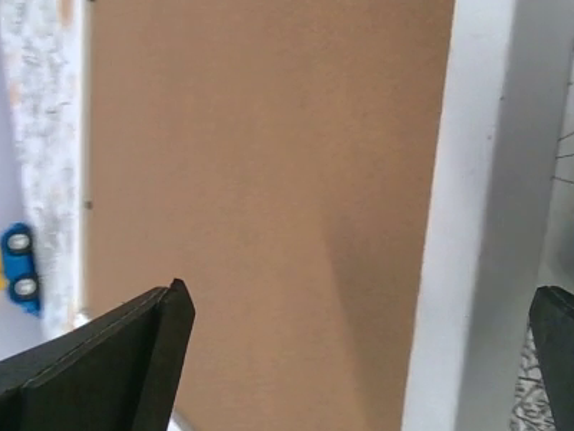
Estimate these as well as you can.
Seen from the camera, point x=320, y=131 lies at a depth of 20 centimeters.
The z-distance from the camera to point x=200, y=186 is 28 centimeters.
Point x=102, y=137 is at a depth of 39 centimeters.
